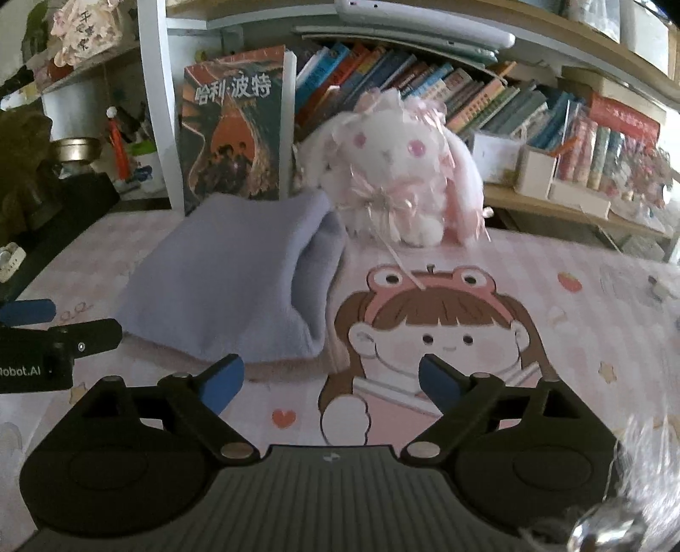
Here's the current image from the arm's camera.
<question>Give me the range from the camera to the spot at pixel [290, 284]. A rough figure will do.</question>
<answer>Close to 22 cm.</answer>
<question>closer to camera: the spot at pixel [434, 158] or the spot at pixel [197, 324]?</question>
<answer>Should be the spot at pixel [197, 324].</answer>
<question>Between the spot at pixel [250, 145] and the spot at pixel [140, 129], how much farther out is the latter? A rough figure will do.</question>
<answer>It's 18 cm farther away.</answer>
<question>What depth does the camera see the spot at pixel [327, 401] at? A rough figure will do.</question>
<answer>It's 21 cm away.</answer>
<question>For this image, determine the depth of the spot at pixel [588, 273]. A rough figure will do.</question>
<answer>32 cm.</answer>
